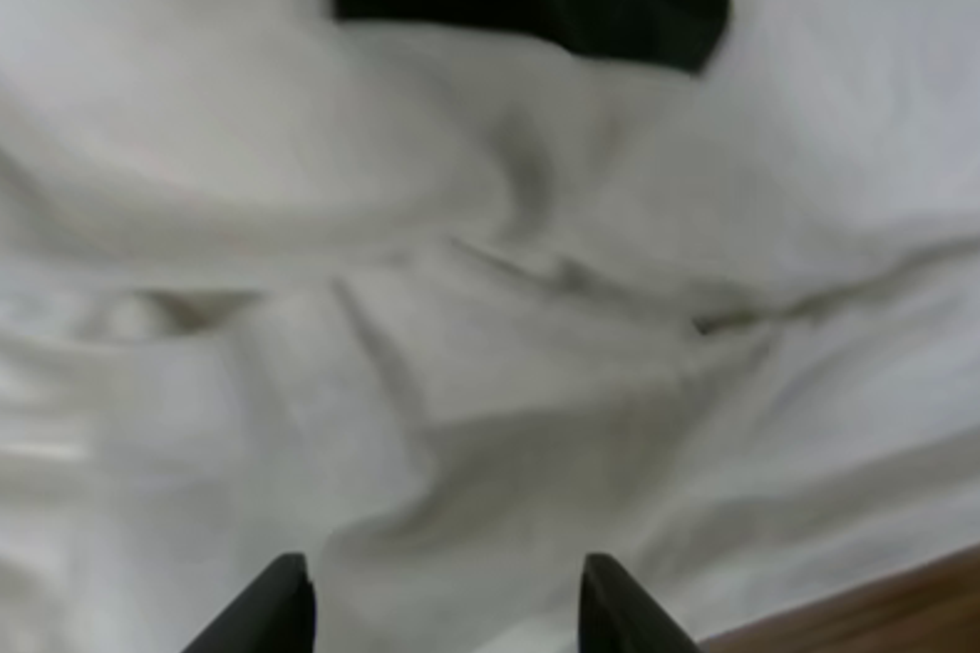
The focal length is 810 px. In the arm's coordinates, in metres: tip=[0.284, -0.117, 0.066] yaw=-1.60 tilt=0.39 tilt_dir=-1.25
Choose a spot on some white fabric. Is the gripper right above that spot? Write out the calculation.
White fabric: pixel (179, 281)
Where the gripper would land: (306, 350)
Gap right in the image ≈ -0.024 m
Gap up in the image ≈ 0.017 m
Image right, in the arm's axes = (cos(yaw), sin(yaw)) = (cos(-1.60), sin(-1.60)) = (-0.029, -1.000)
Image up, in the arm's axes = (-sin(yaw), cos(yaw)) = (1.000, -0.029)
Move = gap right × image right + gap up × image up = -0.024 × (-0.029, -1.000) + 0.017 × (1.000, -0.029) = (0.018, 0.024) m
New position = tip + move = (0.284, -0.117) + (0.018, 0.024) = (0.302, -0.093) m
Distance to move = √(0.018² + 0.024²) = 0.030 m
Lined up (within 0.02 m)? 0.030 ≥ 0.02, so no
